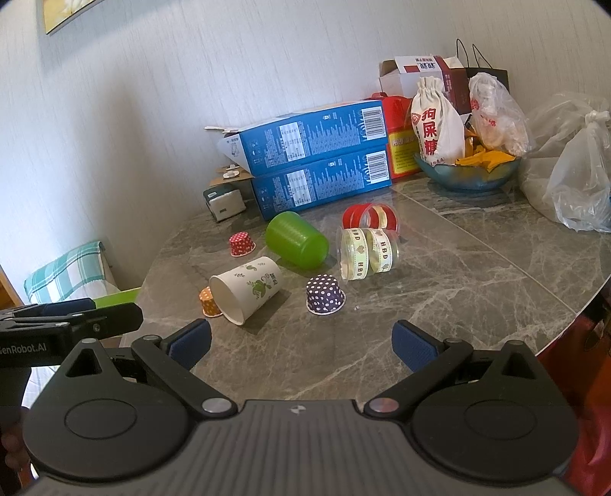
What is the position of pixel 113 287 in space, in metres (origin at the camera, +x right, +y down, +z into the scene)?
(-0.608, 0.112, 0.774)

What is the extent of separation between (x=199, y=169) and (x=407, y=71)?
685 mm

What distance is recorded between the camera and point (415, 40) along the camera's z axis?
0.70 m

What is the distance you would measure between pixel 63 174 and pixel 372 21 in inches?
44.17

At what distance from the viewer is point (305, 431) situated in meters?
0.05

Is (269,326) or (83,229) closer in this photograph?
(269,326)

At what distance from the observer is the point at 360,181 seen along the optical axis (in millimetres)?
628

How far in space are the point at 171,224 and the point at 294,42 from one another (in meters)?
0.68

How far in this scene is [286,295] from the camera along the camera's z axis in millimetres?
393

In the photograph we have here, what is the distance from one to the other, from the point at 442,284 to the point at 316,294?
6.24 inches

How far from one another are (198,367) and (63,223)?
0.87 metres

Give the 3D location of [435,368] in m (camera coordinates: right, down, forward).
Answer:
(0.038, 0.033, 0.069)

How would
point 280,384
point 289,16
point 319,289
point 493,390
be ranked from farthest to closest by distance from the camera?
point 289,16, point 319,289, point 280,384, point 493,390

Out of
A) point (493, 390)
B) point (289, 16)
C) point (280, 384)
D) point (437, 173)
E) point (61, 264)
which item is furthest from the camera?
point (61, 264)

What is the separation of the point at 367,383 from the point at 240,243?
0.36 metres

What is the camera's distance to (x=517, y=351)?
0.223 ft

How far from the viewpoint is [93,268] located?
0.74 metres

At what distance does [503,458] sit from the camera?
32mm

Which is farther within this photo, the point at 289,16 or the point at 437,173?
the point at 289,16

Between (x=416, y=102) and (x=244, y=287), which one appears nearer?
(x=244, y=287)

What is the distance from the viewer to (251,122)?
30.07 inches

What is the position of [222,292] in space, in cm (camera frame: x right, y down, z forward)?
(-9.9, 4.9, 34.7)

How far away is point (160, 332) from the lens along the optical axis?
1.261ft
